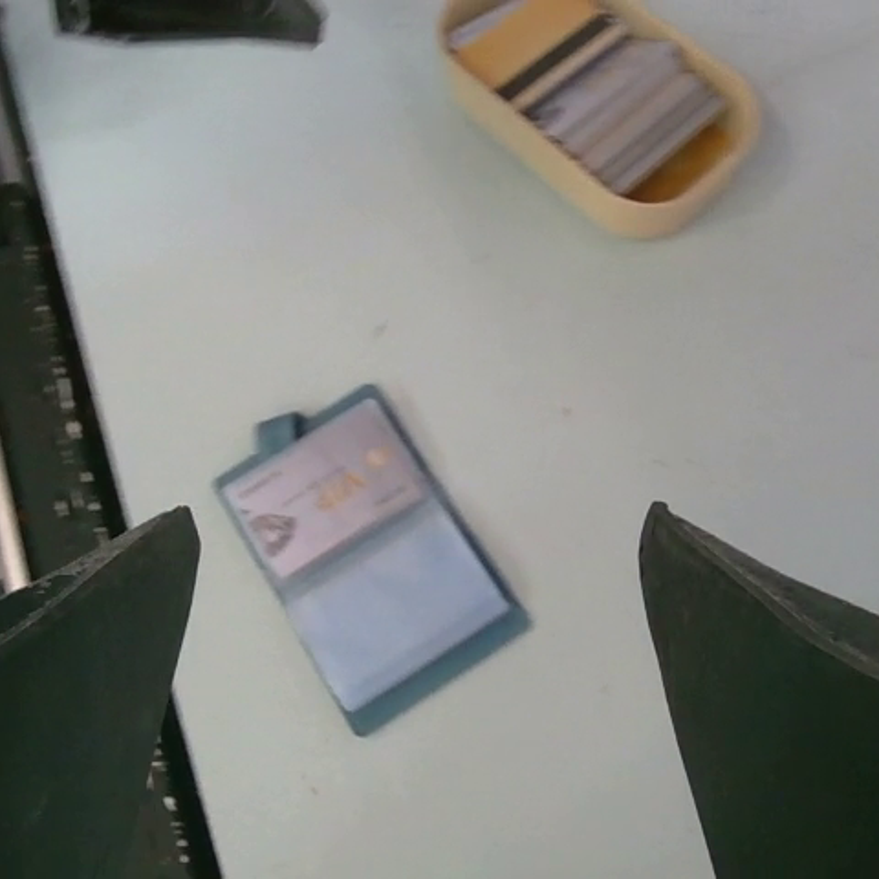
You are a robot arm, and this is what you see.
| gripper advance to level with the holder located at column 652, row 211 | 27.4 cm |
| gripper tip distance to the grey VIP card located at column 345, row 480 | 27.0 cm |
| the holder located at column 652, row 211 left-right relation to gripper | Right |
